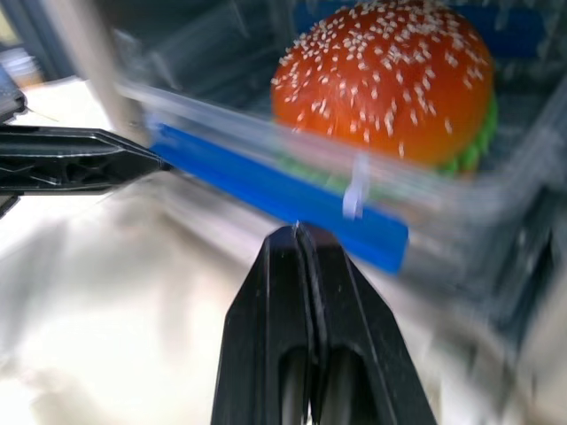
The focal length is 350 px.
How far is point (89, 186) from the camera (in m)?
0.168
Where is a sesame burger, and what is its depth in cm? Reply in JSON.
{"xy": [381, 83], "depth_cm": 13.9}
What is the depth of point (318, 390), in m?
0.061
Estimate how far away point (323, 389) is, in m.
0.061
